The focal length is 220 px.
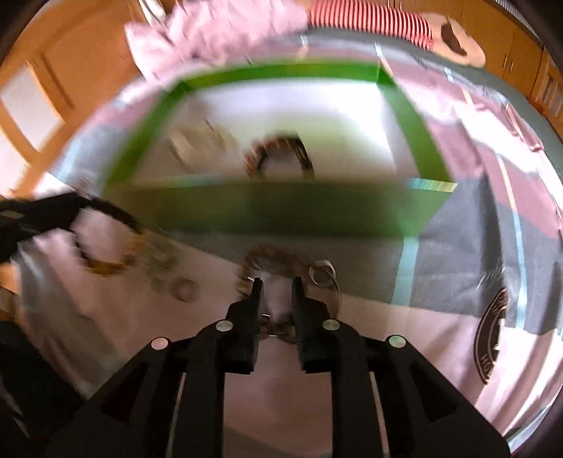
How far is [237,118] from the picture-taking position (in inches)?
10.33

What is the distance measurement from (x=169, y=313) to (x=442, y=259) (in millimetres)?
238

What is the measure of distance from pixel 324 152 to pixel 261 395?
0.228 metres

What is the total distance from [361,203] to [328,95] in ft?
0.651

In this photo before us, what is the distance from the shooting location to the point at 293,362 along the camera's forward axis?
131 millimetres

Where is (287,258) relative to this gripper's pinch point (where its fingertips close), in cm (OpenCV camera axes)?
(0.6, -1.4, 3.9)

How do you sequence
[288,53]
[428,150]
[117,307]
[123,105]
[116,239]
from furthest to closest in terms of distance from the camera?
1. [288,53]
2. [123,105]
3. [116,239]
4. [117,307]
5. [428,150]

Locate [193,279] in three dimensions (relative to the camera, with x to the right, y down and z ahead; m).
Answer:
(-0.071, 0.042, 0.168)

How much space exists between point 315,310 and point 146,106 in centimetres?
48.7

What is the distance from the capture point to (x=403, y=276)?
0.486 ft

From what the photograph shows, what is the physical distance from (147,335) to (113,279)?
7.7 centimetres

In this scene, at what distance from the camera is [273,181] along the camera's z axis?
0.115 meters

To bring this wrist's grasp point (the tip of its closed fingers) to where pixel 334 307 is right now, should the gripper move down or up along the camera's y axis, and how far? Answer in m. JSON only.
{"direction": "down", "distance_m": 0.019}

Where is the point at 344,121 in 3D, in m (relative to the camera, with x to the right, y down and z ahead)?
(0.082, -0.133, 0.236)

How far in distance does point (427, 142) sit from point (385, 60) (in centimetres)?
44.0

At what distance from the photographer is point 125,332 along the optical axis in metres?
0.148

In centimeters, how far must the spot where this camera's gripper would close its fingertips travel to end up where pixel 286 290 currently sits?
2.9

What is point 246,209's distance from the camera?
0.474ft

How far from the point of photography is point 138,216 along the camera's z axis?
0.169m

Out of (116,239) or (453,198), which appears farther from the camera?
(116,239)

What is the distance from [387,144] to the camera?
212 millimetres

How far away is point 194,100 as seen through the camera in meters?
0.258

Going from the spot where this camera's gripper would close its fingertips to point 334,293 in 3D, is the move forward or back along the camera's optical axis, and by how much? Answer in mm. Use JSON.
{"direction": "forward", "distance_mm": 22}

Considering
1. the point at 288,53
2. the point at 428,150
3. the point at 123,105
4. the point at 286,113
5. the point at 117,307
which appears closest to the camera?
the point at 428,150

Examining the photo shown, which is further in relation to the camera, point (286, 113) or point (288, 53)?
point (288, 53)

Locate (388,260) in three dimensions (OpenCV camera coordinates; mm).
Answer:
(88, 25, 156)
